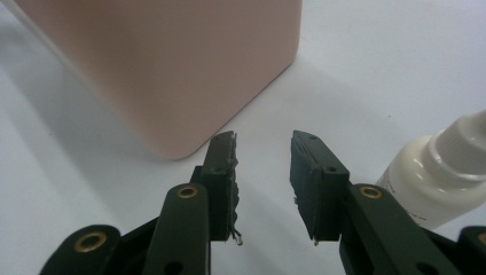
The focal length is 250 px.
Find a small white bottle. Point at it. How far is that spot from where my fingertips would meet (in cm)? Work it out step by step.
Where the fingertips would meet: at (262, 151), depth ≈ 11.2 cm
Small white bottle: at (441, 172), depth ≈ 8.3 cm
Ahead = object depth − fingertip depth = 8.3 − 11.2 = -2.9 cm
Right of the fingertips ≈ 5.8 cm
Down from the fingertips ≈ 0.5 cm
Total distance = √(ahead² + right² + down²) = √((-2.9)² + 5.8² + 0.5²) = 6.5 cm
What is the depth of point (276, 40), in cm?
17.2
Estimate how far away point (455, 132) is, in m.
0.076
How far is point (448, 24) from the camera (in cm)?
21.2
